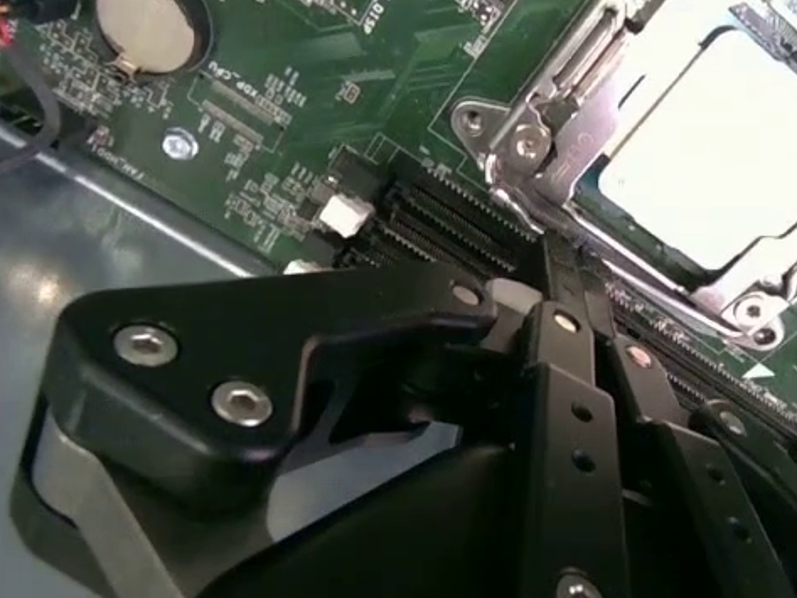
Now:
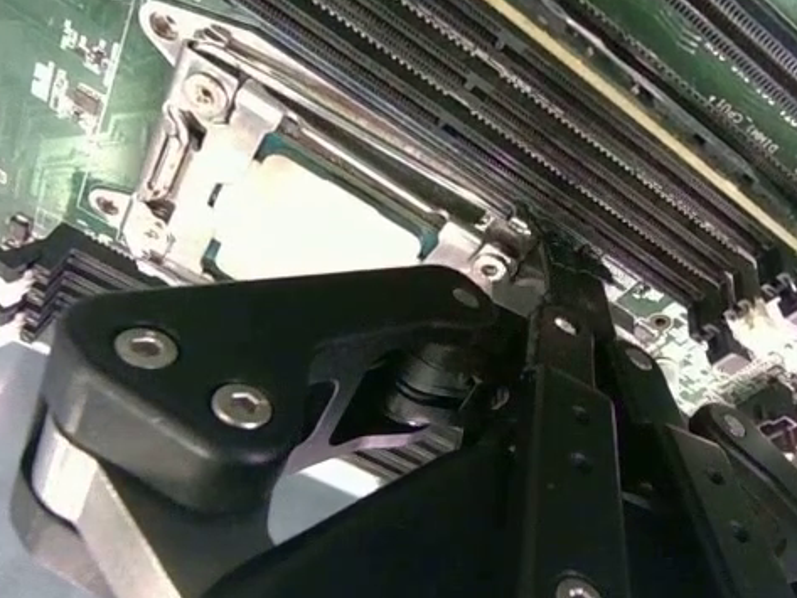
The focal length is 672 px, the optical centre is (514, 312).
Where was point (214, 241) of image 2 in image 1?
[602, 157]
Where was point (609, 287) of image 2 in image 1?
out of view
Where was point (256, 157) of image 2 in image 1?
[705, 39]
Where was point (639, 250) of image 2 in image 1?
out of view
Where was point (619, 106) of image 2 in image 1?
out of view
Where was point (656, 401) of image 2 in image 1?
on the gripper
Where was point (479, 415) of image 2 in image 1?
on the gripper
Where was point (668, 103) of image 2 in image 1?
out of view
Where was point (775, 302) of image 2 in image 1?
out of view
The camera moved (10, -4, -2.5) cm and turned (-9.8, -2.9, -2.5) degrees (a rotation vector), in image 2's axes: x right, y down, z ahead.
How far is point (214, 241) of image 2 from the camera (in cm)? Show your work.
Same point in image 1: (602, 157)
Lens distortion: small
Corrected for the turn = (602, 157) rotated by (9.8, 2.9, 2.5) degrees = (653, 33)
Shift in x = 653 − 214 = 439 px
Pixels from centre = 653 − 514 = 139 px
Depth = (focal length × move right − pixels from centre × move ahead) ÷ shift = (672 × 10 − 139 × (-2.5)) ÷ 439 = (6720 − (-347.5)) ÷ 439 = 7067.5 ÷ 439 = 16.1 cm
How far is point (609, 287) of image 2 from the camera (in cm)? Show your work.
Same point in image 1: out of view, so can't triangulate
Depth ≈ 16.3 cm
